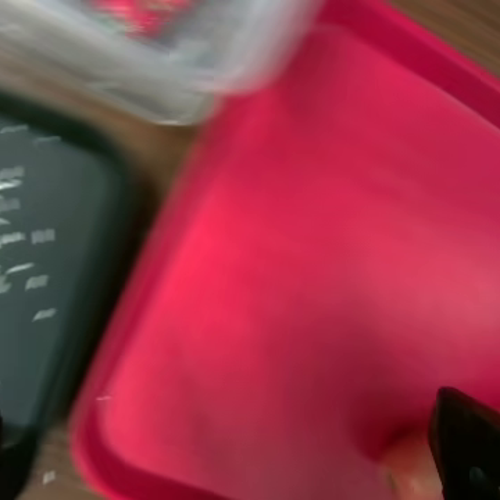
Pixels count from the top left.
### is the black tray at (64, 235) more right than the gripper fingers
No

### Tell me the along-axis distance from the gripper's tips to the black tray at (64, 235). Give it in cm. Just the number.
13.9

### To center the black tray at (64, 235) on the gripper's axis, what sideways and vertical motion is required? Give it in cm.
7.6 to the left and 2.1 down

